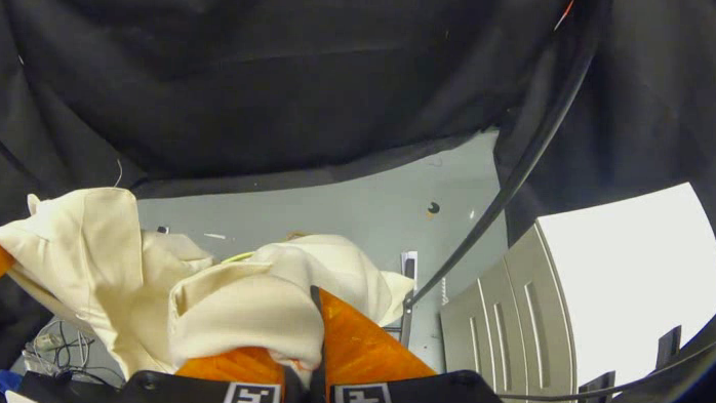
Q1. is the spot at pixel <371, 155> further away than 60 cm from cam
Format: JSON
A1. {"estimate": true}

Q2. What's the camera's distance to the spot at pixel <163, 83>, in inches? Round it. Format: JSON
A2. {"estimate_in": 29}

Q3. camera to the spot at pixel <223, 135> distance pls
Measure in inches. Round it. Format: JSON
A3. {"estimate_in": 39}

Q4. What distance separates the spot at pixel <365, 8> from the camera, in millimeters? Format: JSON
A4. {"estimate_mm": 702}

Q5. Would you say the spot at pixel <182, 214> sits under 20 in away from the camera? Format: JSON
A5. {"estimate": false}

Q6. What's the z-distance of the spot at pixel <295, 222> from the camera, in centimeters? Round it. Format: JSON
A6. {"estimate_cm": 116}

